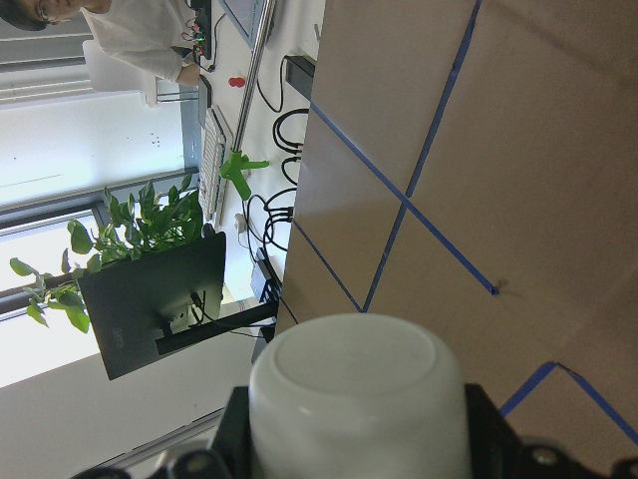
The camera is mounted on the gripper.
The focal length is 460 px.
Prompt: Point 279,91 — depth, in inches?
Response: 36.1 inches

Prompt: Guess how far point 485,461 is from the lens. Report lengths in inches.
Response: 5.0 inches

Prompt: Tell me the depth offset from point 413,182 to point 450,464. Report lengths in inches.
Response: -17.2 inches

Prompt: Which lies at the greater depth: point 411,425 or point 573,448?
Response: point 573,448

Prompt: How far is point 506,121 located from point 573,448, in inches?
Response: 13.0 inches

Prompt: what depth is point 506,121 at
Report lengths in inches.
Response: 16.5 inches

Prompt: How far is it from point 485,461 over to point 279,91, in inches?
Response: 34.4 inches

